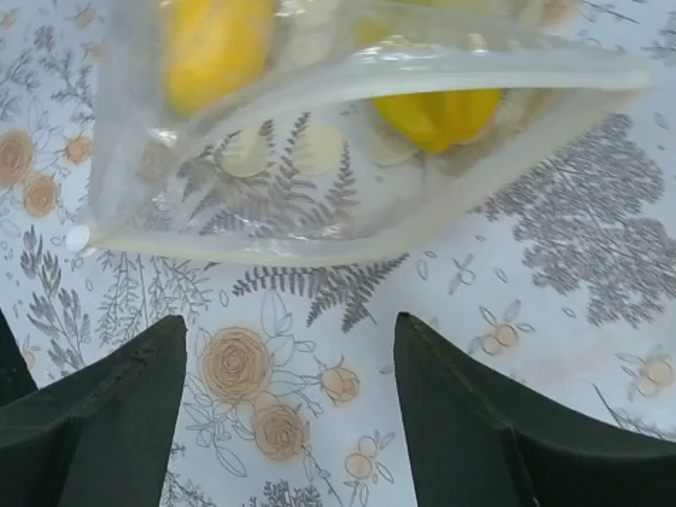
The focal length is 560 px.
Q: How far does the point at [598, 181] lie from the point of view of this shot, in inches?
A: 10.2
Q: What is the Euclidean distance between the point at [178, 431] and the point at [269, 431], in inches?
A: 2.0
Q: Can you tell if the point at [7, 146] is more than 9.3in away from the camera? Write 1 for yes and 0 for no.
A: 1
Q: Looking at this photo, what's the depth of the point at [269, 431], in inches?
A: 10.9
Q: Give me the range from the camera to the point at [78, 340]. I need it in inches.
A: 12.4
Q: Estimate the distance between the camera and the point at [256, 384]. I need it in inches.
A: 11.2
